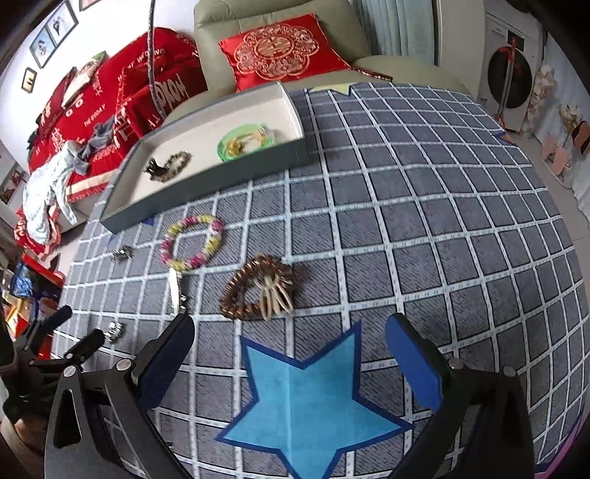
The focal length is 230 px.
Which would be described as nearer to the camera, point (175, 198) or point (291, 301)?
point (291, 301)

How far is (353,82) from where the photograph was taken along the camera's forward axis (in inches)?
19.18

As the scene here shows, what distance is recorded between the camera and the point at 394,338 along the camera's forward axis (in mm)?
92

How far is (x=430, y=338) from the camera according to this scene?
4.91 inches

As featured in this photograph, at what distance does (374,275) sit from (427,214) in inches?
3.06

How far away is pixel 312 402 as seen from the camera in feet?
0.41

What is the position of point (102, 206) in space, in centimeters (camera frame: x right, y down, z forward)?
(-35.2, -8.4, 31.5)

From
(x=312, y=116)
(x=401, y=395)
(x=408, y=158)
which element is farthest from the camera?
(x=312, y=116)

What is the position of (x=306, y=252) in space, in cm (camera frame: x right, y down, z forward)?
(1.4, 0.1, 17.8)

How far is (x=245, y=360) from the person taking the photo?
147mm

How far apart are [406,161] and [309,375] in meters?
0.22

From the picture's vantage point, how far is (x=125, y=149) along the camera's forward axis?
27.02 inches

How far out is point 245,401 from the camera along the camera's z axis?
0.13 m

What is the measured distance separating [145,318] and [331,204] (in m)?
0.21

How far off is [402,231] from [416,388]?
129mm

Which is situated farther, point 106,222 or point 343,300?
point 106,222

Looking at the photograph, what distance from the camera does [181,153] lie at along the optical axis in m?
0.29

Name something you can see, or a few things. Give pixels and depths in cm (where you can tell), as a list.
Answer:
- brown bead bracelet (262, 287)
- grey tray (207, 184): 22.5 cm
- pink-yellow bead bracelet (192, 241)
